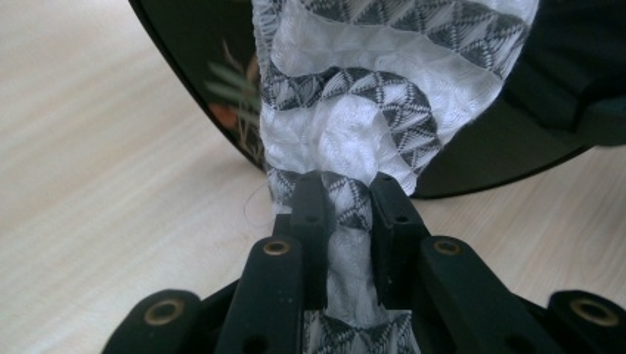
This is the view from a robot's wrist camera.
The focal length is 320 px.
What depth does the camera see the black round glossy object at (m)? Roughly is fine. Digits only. 0.13
